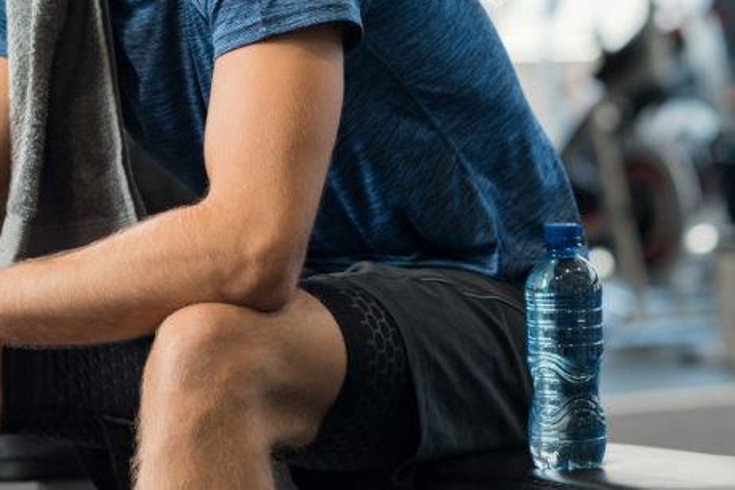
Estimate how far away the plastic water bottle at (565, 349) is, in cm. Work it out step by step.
Edge pixels: (561, 223), (567, 476)
True span ≈ 22.5 cm
Span in pixels = √((567 - 561)² + (476 - 223)²) = 253 px
Focal length ≈ 2840 px
Distance from the camera = focal length · true span / span in pixels = 2840 · 22.5 / 253 = 252.6 cm
